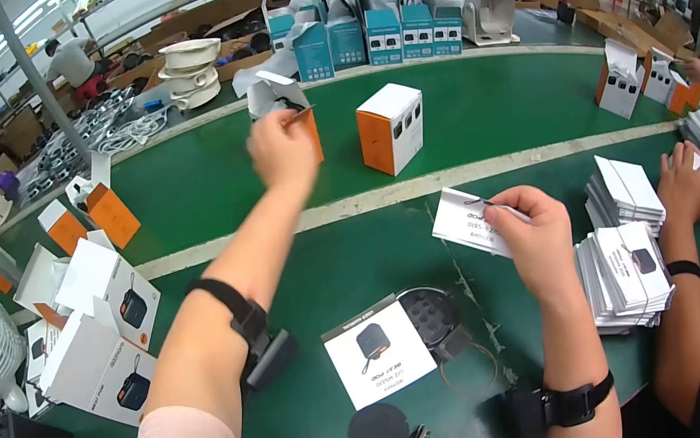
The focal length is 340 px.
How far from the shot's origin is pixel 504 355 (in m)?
0.332

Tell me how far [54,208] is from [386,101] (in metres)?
0.659

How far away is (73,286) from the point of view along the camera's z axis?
0.957 feet

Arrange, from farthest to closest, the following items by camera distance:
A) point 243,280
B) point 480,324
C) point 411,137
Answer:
point 411,137 > point 480,324 > point 243,280

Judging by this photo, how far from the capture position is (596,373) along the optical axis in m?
0.221

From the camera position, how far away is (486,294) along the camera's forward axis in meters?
0.387

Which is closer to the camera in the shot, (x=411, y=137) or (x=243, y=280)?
(x=243, y=280)

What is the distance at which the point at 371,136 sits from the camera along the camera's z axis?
0.505m

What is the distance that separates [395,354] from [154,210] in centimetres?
69.1

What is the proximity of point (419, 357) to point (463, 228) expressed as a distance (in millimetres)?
151

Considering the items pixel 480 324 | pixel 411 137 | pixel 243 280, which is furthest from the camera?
pixel 411 137

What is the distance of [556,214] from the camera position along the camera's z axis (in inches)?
10.14

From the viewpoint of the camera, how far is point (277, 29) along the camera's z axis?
831mm

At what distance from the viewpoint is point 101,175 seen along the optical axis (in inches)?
18.85

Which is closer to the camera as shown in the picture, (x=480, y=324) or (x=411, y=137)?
(x=480, y=324)

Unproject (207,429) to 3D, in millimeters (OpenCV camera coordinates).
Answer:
(-94, 141, 178)

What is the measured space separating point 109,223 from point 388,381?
0.527 m

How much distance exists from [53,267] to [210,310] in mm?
294

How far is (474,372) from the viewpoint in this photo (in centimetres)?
32.8

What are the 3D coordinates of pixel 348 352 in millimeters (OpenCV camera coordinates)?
(0, 151, 361)

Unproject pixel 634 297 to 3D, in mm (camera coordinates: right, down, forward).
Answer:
(320, 73, 264)

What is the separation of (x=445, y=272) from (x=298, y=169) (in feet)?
0.727
